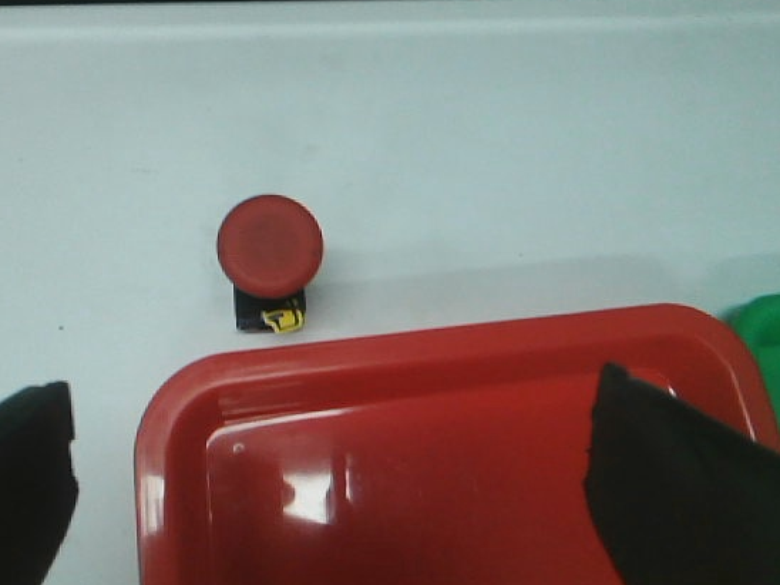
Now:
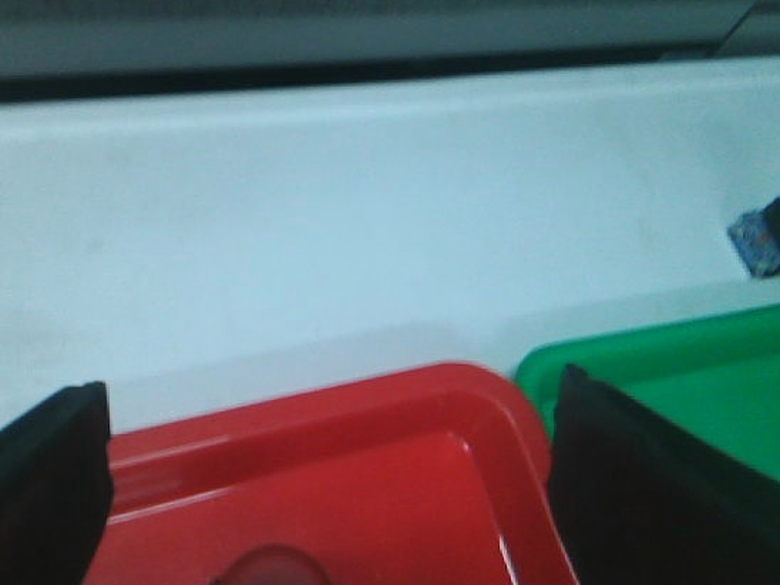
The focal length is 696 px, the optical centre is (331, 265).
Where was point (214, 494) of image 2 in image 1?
[420, 403]
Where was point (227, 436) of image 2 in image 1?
[445, 354]
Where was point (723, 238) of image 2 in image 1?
out of view
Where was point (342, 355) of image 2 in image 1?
[546, 283]
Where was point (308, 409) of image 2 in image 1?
[523, 337]
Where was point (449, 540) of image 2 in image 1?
hidden
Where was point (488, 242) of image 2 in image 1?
[708, 177]
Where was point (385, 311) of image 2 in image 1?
[592, 241]
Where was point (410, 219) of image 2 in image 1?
[625, 146]
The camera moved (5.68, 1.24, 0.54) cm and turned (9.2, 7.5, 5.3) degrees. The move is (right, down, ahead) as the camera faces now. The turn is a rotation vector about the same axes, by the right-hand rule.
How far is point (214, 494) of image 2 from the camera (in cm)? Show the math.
In image 1: (420, 403)
Lens distortion: small
With the camera's turn undone = (420, 403) rotated by (-9.2, -7.5, -5.3) degrees = (348, 517)
Parallax in x = 348 - 214 = 134 px
Pixels from centre = 348 - 331 = 17 px
Depth = (focal length · move right - pixels from centre · move ahead) / parallax = (696 · 5.68 - 17 · 0.54) / 134 = (3953.28 - 9.18) / 134 = 3944.1 / 134 = 29.4 cm
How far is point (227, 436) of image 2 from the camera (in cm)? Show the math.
In image 1: (445, 354)
Lens distortion: small
With the camera's turn undone = (445, 354) rotated by (-9.2, -7.5, -5.3) degrees = (368, 462)
Parallax in x = 368 - 227 = 141 px
Pixels from centre = 368 - 331 = 37 px
Depth = (focal length · move right - pixels from centre · move ahead) / parallax = (696 · 5.68 - 37 · 0.54) / 141 = (3953.28 - 19.98) / 141 = 3933.3 / 141 = 27.9 cm
